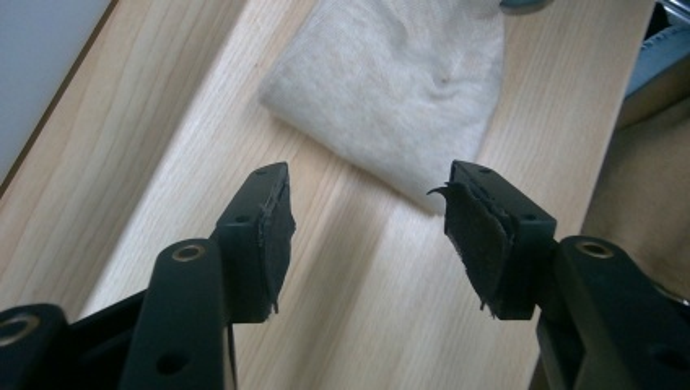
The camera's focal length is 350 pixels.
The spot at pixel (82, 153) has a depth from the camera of 13.4 centimetres.
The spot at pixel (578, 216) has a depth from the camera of 15.9 centimetres.
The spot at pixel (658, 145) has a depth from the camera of 19.6 centimetres.
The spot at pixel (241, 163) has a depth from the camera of 14.2 centimetres.
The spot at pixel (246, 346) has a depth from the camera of 13.5 centimetres.
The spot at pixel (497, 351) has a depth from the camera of 14.8 centimetres.
